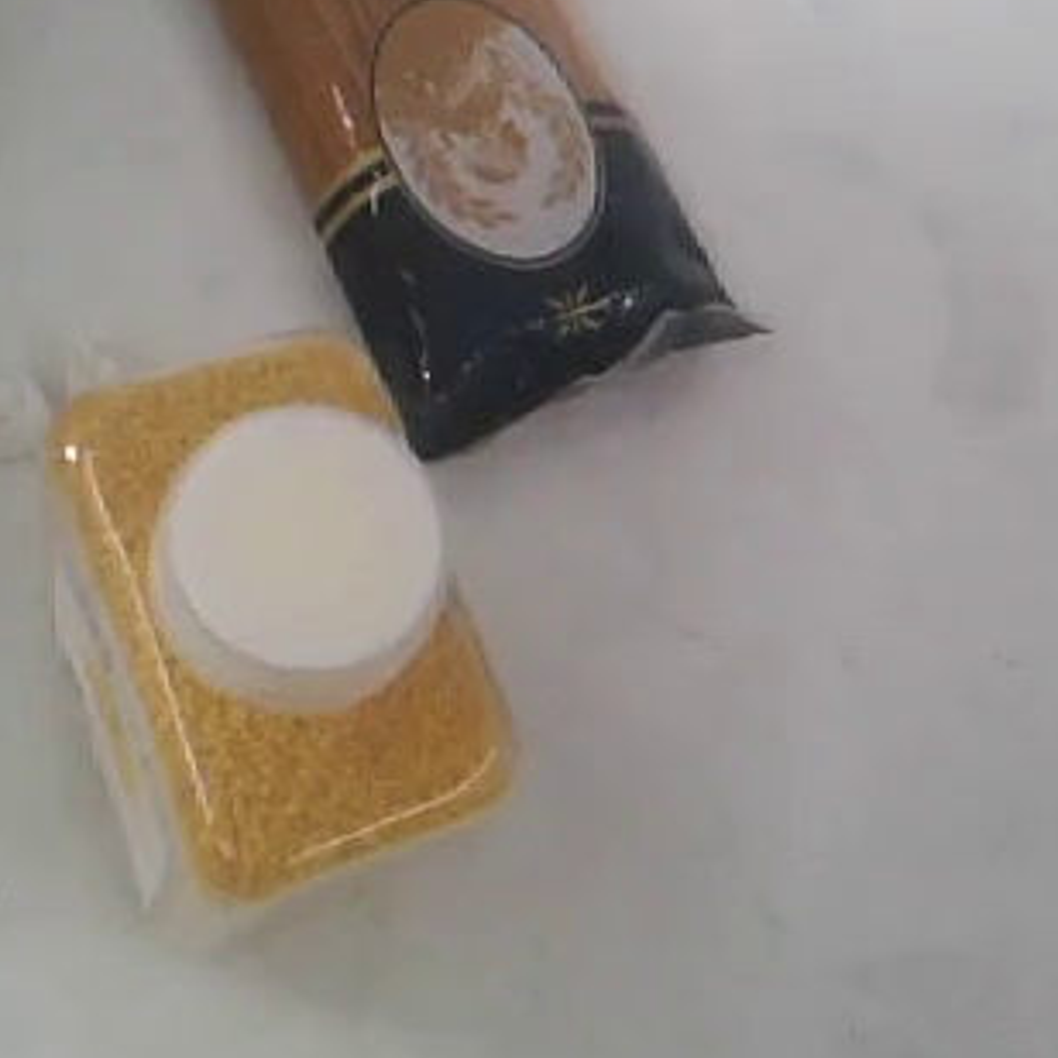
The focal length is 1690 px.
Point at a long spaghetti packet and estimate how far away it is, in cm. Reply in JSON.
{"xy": [389, 66], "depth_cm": 40.6}
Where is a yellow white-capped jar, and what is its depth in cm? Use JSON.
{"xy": [279, 654], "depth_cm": 22.2}
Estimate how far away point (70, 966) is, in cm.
34.9
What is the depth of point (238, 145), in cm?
42.1
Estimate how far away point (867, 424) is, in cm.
43.5
